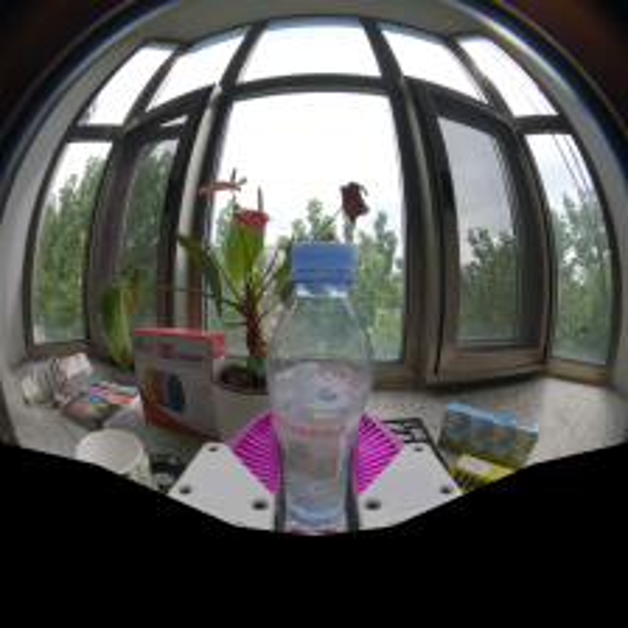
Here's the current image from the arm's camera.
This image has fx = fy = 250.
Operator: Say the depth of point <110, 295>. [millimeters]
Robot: 363
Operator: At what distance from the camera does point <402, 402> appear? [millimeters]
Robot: 599
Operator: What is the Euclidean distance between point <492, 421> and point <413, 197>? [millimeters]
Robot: 651
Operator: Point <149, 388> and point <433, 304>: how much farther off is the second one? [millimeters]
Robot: 206
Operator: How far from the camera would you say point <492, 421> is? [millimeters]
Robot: 293
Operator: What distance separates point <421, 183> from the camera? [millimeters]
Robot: 613
